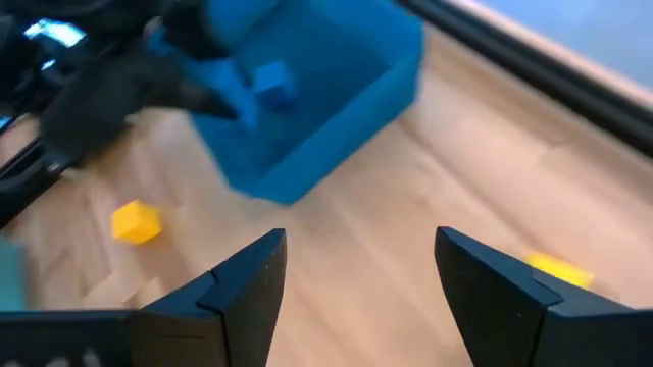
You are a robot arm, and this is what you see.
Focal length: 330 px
> How far are the fingers' ends from the blue bin at pixel 345,42, in cm? Use a full sentence.
The gap between the jaw tips and the blue bin at pixel 345,42 is about 28.9 centimeters.
> gripper to the yellow block at pixel 135,218: go left or go right? Use a full sentence.
To bring the tool in line with the yellow block at pixel 135,218, nudge it left.
> Check whether the end effector's approach axis comes within 3.8 centimeters of the blue block at pixel 272,77.
No.
> Estimate depth: the yellow block at pixel 135,218. [cm] Use a full sentence.
Seen from the camera, the yellow block at pixel 135,218 lies at a depth of 31.8 centimeters.
